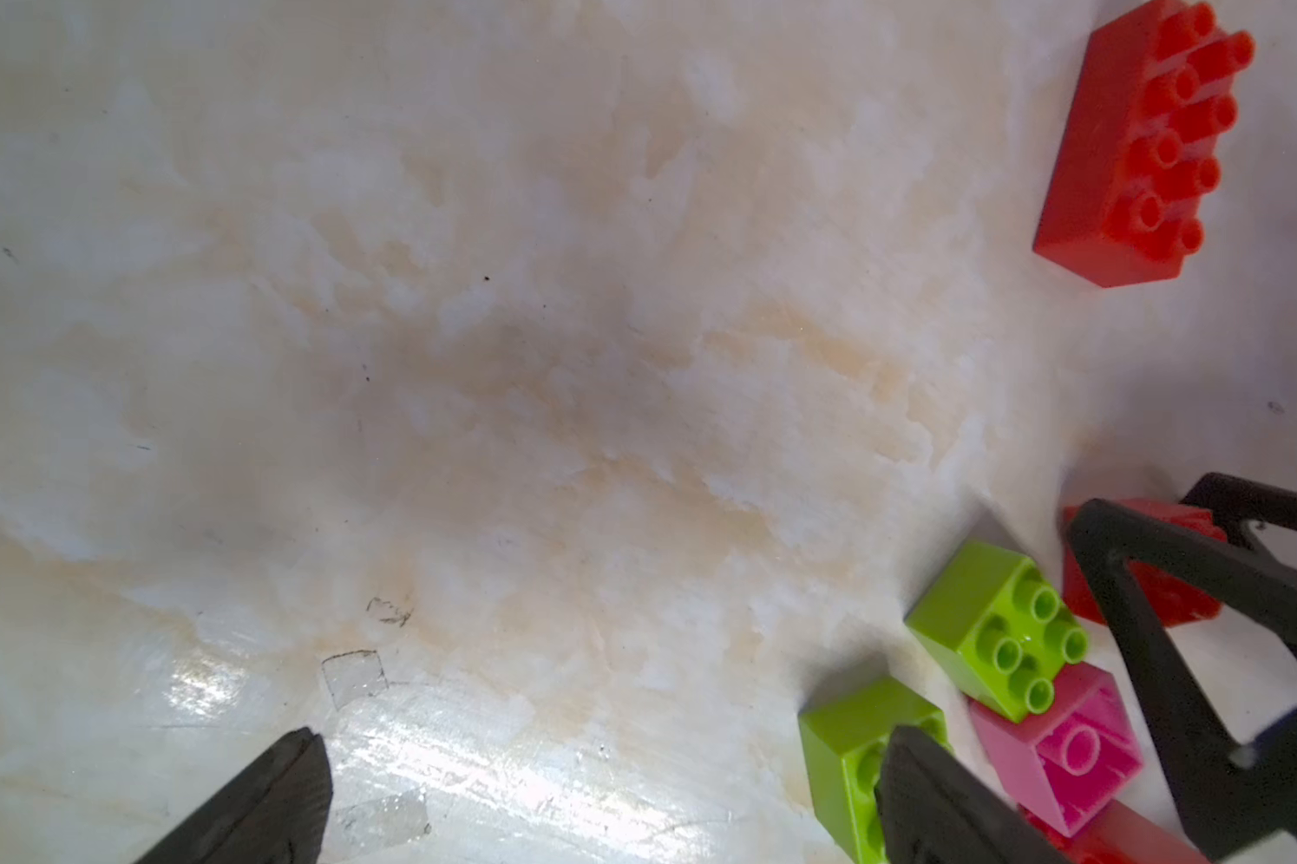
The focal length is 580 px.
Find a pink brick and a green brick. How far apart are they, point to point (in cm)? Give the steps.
Pink brick: at (1065, 756), depth ~ 16.6 cm
Green brick: at (845, 731), depth ~ 15.2 cm
Offset in the image plane ~ 7.0 cm
Depth offset = 16.6 - 15.2 = 1.4 cm
Straight-line distance = sqrt(offset in the image plane**2 + depth offset**2) = sqrt(7.0**2 + 1.4**2) = 7.1 cm
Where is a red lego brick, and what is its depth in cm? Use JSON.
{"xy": [1152, 114], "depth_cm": 15.5}
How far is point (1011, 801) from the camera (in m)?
0.182
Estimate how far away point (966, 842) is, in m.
0.077
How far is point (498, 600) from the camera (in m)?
0.138
